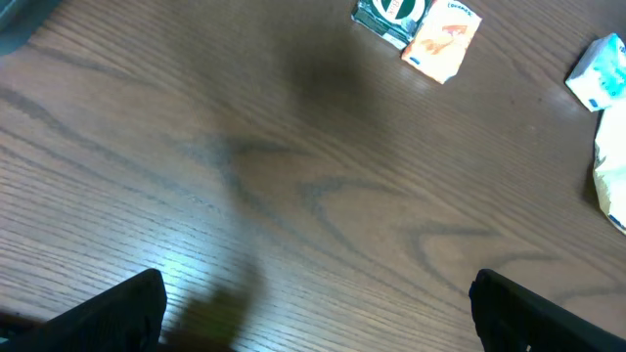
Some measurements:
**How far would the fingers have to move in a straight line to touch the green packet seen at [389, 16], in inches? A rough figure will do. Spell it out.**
Eleven inches.

